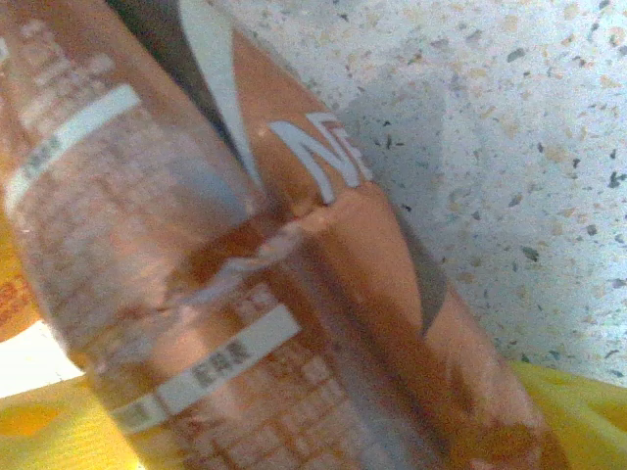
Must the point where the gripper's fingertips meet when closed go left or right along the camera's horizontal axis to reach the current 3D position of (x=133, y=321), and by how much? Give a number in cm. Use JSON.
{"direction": "left", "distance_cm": 2.6}

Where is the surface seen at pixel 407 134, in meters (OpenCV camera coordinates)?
(0.020, -0.023, 0.085)

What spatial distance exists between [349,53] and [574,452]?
0.085m

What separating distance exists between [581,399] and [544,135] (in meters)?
0.053

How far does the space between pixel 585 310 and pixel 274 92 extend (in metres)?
0.085

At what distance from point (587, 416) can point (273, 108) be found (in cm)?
7.4

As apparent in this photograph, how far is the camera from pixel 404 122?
8.4cm

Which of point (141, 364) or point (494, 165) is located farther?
point (494, 165)

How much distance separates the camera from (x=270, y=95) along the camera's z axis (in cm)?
6.3

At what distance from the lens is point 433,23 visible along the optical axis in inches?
3.09

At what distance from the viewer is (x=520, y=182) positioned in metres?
0.084

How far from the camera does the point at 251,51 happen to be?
6.6 centimetres

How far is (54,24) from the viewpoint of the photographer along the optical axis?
0.182 feet

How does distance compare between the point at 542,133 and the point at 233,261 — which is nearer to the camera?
the point at 233,261

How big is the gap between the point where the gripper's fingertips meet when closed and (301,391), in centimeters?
4.2

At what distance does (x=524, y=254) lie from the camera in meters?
0.087

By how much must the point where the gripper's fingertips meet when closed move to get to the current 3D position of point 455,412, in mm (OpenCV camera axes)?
(20, -8, -34)

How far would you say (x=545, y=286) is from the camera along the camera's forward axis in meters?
0.088

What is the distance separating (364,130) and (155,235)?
53mm

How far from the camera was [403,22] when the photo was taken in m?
0.079

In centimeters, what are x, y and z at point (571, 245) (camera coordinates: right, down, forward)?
(5.8, 0.1, 8.5)

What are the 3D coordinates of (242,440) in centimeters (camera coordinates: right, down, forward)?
(-1.0, 2.7, 5.1)

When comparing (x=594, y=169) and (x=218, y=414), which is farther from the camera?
(x=594, y=169)
